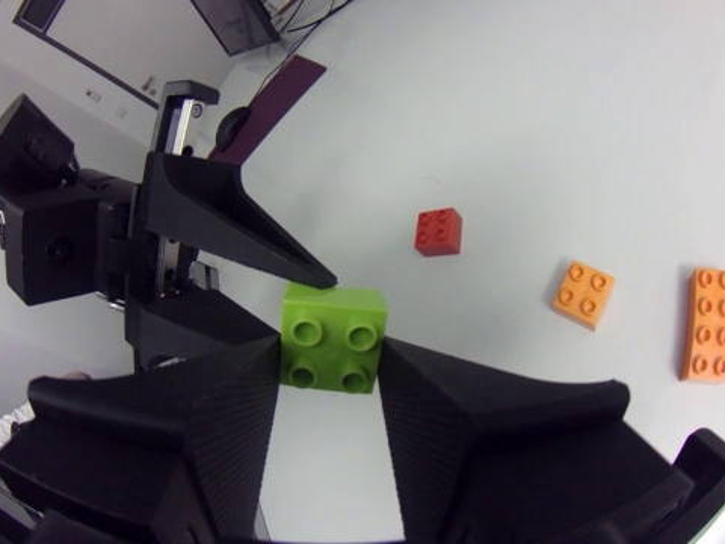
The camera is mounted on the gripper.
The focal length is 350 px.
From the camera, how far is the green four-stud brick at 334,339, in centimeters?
10.3 cm
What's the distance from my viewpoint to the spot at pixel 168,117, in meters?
0.127 m
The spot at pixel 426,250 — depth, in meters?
0.264 m
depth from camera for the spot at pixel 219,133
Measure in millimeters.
696 mm
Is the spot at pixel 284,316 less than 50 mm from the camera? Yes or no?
no
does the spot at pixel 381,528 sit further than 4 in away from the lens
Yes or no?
yes
